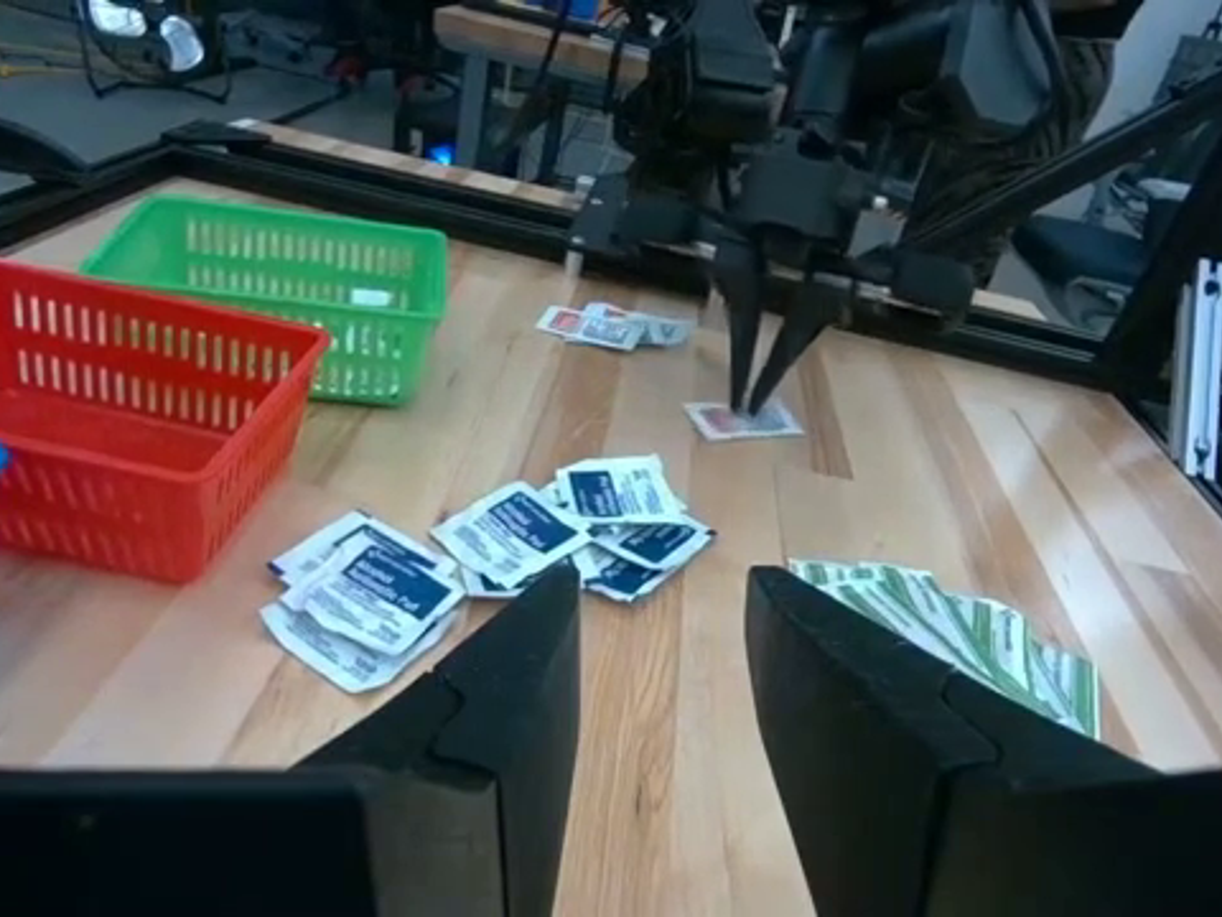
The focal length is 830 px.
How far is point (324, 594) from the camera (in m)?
0.29
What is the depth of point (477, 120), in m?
1.77
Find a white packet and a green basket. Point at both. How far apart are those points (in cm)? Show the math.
White packet: pixel (512, 536), depth: about 33.4 cm
Green basket: pixel (342, 276), depth: about 46.1 cm
Gap in the image plane: about 17.3 cm
Depth gap = 46.1 - 33.4 = 12.7 cm
Straight-line distance = sqrt(gap in the image plane^2 + depth gap^2) = sqrt(17.3^2 + 12.7^2) = 21.5 cm
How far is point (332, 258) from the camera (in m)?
0.46
